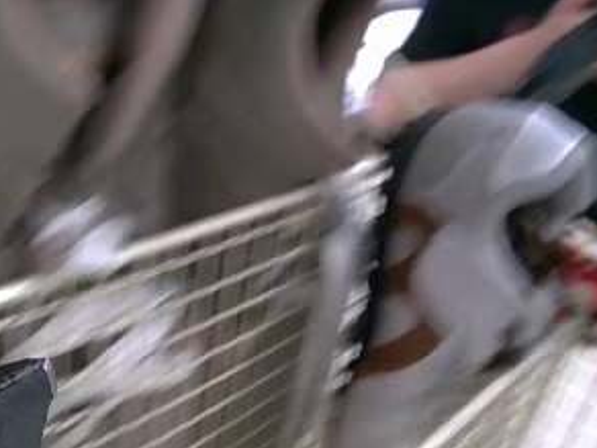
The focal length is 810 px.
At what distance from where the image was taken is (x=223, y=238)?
0.729 ft

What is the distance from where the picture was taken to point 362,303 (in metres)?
0.253

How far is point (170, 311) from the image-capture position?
218 mm

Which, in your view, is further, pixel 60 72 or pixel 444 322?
pixel 444 322

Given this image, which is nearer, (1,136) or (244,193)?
(1,136)

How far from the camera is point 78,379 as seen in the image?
0.201 m

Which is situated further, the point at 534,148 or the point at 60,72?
the point at 534,148

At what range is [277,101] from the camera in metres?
0.213

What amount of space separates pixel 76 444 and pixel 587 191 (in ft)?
0.532

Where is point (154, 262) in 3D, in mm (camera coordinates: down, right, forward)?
(10, -36, 206)

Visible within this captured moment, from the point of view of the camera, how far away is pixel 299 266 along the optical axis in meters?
0.247

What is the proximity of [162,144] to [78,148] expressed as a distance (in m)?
0.048

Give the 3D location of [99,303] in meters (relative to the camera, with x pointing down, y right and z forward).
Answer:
(0.019, -0.048, 0.195)

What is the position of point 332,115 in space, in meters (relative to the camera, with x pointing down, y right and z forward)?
(-0.028, 0.009, 0.222)

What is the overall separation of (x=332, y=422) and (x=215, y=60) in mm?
127

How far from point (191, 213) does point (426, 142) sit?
0.073 meters

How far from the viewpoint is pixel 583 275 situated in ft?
0.807

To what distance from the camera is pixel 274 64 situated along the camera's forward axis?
20.8cm

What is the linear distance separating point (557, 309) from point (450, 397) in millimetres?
42

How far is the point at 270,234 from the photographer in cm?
23.4

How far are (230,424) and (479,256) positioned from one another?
9.6 centimetres
